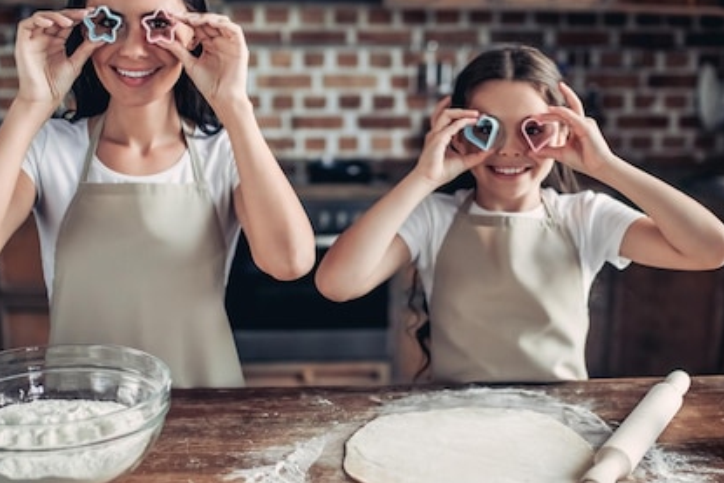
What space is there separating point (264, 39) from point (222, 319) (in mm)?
2150

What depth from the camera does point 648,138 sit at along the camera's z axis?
3.89 meters

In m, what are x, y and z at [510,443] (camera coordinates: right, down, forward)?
(0.20, 0.27, 1.33)

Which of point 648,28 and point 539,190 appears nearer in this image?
point 539,190

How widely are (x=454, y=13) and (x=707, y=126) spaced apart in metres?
1.08

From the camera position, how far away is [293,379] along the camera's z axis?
11.1ft

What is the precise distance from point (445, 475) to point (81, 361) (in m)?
0.55

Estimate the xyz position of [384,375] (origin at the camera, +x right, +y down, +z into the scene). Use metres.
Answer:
(0.08, 0.46, 3.40)

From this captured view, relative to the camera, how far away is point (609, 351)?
11.2 ft

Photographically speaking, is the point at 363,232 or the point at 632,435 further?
the point at 363,232

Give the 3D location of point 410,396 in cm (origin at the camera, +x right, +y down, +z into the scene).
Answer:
(8, 24, 152)

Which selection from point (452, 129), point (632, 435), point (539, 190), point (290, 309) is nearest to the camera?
point (632, 435)

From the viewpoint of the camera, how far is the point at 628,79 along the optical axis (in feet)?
12.6

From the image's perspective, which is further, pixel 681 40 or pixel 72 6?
pixel 681 40

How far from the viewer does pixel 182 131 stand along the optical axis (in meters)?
1.84

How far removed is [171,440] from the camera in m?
1.36

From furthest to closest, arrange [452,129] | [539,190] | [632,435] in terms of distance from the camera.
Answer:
[539,190]
[452,129]
[632,435]

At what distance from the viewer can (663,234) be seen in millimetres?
1698

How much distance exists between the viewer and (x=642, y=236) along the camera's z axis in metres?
1.75

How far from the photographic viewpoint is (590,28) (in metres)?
3.81

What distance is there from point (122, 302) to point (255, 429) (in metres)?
0.49

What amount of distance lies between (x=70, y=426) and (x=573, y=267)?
101 cm

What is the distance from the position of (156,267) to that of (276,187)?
11.6 inches
